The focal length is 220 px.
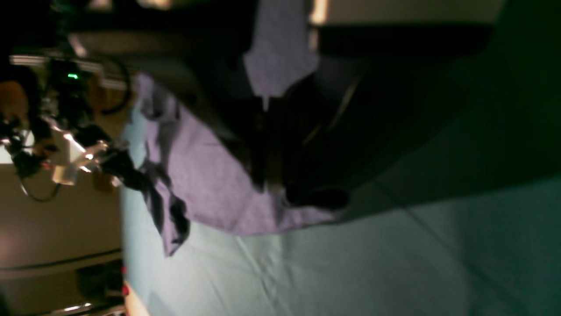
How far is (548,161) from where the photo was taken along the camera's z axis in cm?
8.7

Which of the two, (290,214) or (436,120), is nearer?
(436,120)

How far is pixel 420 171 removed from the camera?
12.1cm

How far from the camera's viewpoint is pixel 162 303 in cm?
51.7

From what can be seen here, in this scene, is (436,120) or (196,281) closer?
(436,120)

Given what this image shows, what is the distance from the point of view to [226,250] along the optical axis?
0.953ft

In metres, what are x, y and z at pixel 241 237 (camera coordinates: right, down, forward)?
(-0.046, 0.093, 0.264)

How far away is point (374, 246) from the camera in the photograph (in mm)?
140

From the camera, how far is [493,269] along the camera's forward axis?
0.329 ft

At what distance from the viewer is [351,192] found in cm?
14.9

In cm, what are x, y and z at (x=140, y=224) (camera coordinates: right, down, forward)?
(-43.0, 20.3, 72.0)

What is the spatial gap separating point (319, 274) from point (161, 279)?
49.9 cm

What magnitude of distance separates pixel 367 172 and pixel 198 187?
0.292m

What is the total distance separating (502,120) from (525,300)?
75mm

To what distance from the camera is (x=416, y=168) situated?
12.2cm

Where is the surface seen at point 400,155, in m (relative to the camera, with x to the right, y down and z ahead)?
(0.067, -0.001, 0.128)

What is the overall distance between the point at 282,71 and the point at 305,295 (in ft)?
0.608

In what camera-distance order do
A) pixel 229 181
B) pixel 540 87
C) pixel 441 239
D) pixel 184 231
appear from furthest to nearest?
pixel 184 231 > pixel 229 181 > pixel 441 239 > pixel 540 87

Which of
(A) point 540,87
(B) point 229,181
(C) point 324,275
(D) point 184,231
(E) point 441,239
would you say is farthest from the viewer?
(D) point 184,231

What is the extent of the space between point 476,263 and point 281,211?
133 mm

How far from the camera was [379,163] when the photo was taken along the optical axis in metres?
0.136

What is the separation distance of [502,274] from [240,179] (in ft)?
0.725

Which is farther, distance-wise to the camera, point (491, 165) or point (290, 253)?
point (290, 253)
